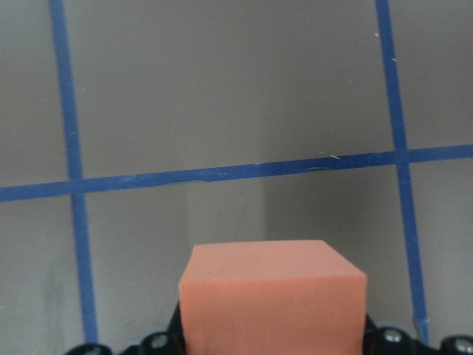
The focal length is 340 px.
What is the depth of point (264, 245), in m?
0.154
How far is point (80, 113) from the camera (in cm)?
24.3
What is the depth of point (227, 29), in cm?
24.8
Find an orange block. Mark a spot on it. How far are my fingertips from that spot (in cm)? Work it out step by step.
Where the fingertips would meet: at (263, 302), depth: about 16.0 cm
Orange block: at (286, 297), depth: about 10.7 cm
Forward = object depth - fingertip depth = 10.7 - 16.0 = -5.3 cm
Right of the fingertips: about 0.3 cm
Down from the fingertips: about -2.1 cm
Total distance = sqrt(forward^2 + right^2 + down^2) = sqrt((-5.3)^2 + 0.3^2 + (-2.1)^2) = 5.7 cm
